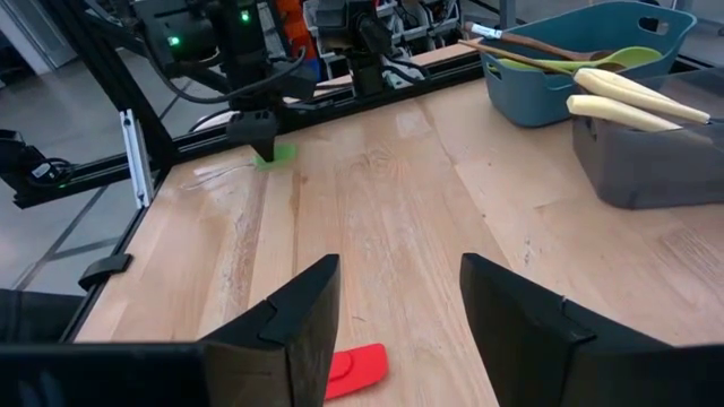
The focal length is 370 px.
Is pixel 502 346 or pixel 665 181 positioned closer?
pixel 502 346

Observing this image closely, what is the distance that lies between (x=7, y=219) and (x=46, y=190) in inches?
108.16

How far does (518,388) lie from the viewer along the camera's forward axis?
0.074m

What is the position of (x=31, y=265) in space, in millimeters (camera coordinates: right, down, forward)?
(-1853, 335, 2022)

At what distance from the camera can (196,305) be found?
0.354 m

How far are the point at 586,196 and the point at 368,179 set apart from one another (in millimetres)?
229

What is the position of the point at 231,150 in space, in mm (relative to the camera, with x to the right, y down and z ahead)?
(-217, -89, 601)

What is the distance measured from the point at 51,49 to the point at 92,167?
5827 mm

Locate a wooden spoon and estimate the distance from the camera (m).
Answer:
(543, 48), 0.463 m

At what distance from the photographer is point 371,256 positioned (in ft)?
1.139

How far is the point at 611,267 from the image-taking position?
277 millimetres

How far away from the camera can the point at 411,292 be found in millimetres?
306

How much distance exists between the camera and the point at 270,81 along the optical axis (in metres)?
0.449

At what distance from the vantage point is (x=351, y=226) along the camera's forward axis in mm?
387

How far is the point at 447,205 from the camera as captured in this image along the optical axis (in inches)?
14.77

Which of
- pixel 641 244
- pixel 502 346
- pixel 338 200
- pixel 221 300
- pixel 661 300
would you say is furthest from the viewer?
pixel 338 200

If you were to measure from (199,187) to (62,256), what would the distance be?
6.840 ft

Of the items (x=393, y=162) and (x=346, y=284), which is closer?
(x=346, y=284)
